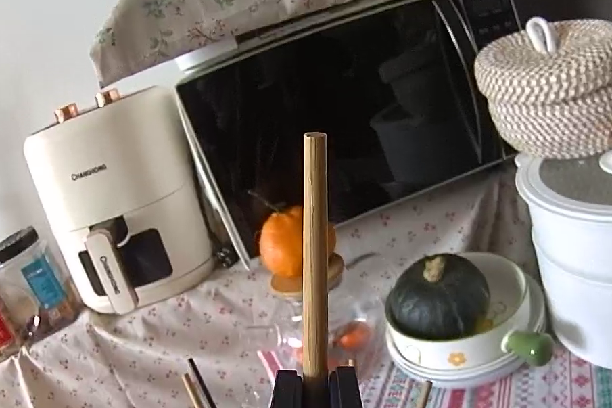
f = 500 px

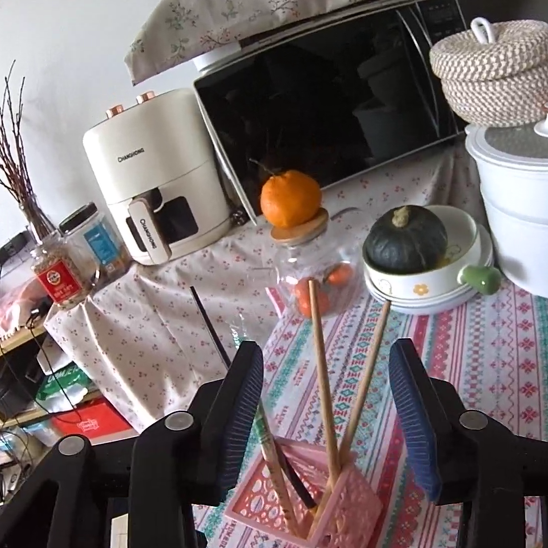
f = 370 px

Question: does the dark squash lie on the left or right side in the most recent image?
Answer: Right

